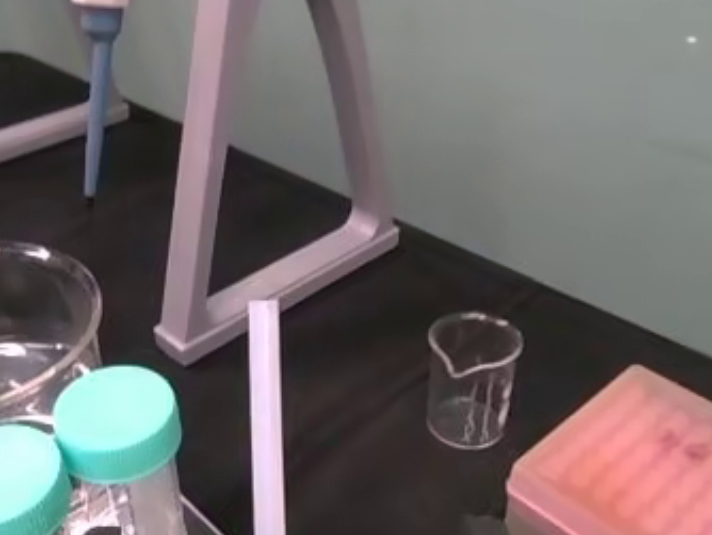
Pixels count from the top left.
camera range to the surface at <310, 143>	96.8 cm
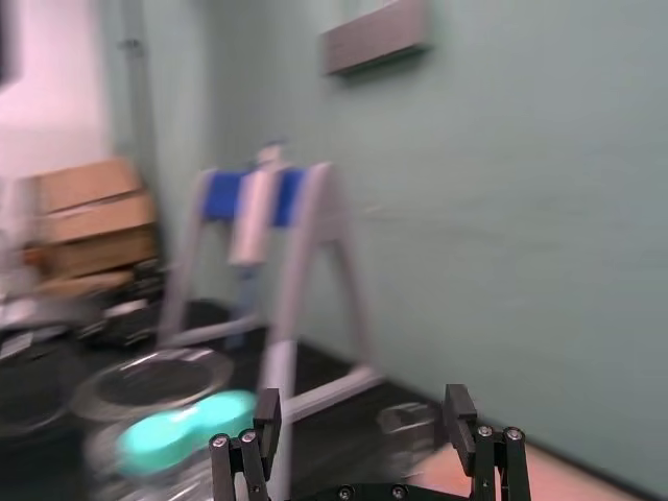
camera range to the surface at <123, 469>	24.7 cm
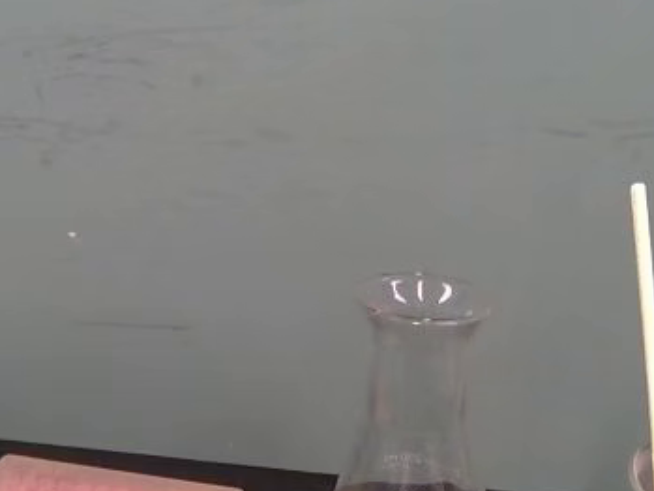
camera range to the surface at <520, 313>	64.0 cm
